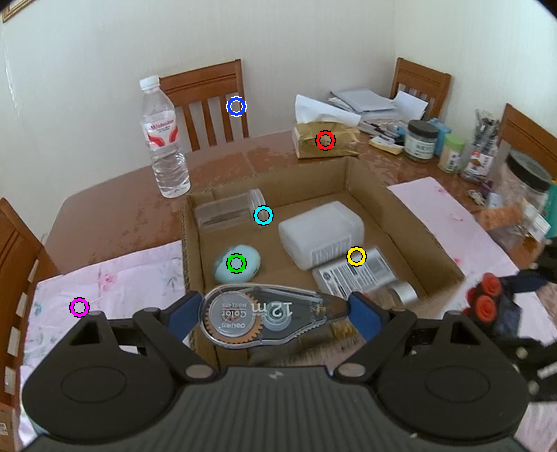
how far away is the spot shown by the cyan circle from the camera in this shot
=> 12.9 in
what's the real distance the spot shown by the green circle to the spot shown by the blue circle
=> 40.2 in
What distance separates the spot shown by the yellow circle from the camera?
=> 11.3 in
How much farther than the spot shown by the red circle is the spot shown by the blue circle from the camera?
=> 23.8 in
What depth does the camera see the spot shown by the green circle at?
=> 11.2 in
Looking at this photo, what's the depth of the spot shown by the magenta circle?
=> 11.1 in
